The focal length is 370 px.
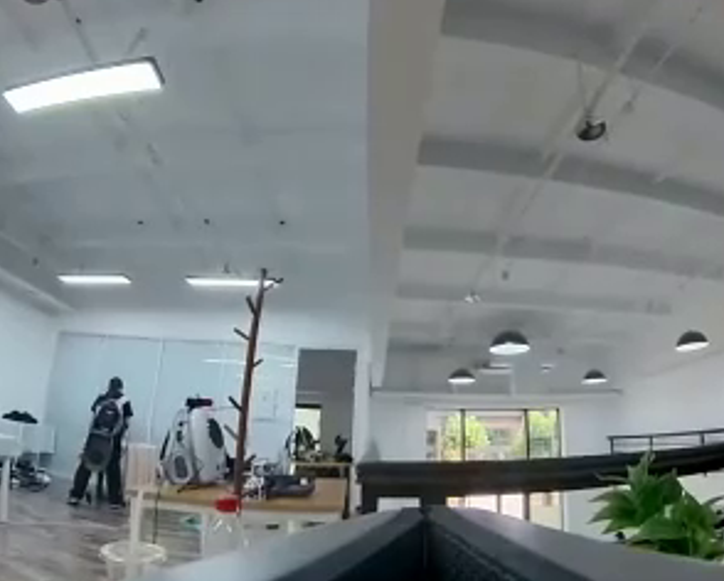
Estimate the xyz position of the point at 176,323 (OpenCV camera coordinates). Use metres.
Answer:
(-2.915, 0.472, 5.646)

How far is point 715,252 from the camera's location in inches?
165.39

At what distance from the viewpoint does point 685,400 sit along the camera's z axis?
467.1cm

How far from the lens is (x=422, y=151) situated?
3501mm

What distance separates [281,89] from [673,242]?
528.5 cm

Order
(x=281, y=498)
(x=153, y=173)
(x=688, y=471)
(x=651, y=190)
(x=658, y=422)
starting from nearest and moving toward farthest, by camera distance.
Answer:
(x=688, y=471) < (x=281, y=498) < (x=651, y=190) < (x=153, y=173) < (x=658, y=422)

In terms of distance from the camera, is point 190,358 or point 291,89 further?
point 190,358

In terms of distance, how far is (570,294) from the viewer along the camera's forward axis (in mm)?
5451

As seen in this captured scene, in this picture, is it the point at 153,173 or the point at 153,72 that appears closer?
the point at 153,72

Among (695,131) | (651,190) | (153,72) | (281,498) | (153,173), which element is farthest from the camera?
(153,173)

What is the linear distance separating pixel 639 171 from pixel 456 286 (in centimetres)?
304.3

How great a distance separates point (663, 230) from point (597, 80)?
2.888m

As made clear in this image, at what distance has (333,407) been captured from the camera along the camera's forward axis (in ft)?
17.705

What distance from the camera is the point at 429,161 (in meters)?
3.499

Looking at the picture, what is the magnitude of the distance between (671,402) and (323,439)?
5902mm

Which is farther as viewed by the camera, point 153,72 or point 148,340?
point 148,340

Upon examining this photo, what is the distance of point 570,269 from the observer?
4960 mm

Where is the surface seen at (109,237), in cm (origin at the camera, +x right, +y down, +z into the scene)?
(-380.9, -85.1, 524.9)

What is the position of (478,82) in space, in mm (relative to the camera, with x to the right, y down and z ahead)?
(876, -1686, 2704)

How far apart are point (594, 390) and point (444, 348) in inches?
121.66

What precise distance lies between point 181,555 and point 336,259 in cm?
435.1

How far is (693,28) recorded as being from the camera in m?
1.726

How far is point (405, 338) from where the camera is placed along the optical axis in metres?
6.572
